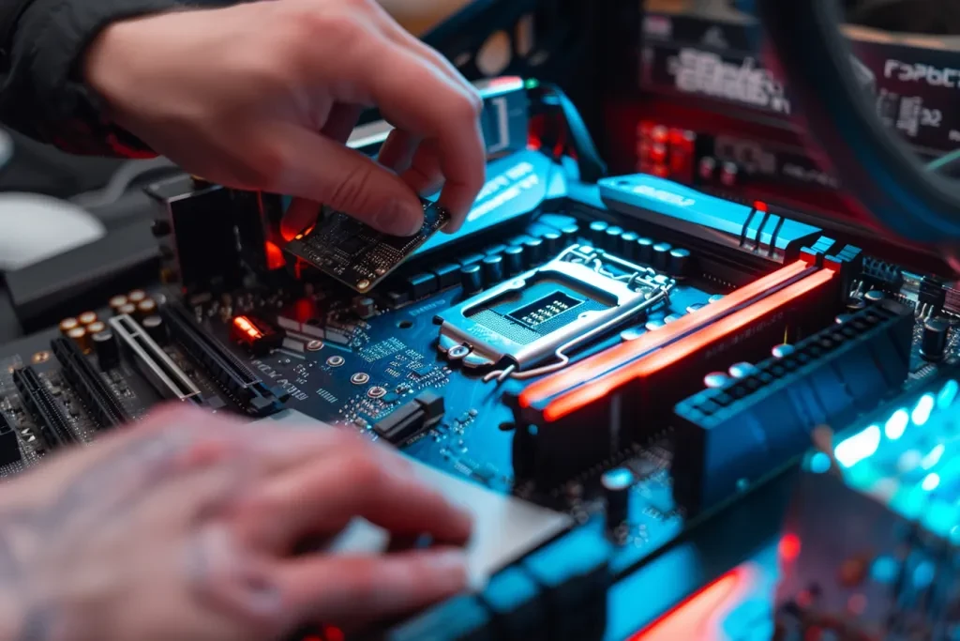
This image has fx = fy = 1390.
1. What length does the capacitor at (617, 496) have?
10 mm
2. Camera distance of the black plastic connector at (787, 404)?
231 mm
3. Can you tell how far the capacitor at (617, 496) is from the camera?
223 mm
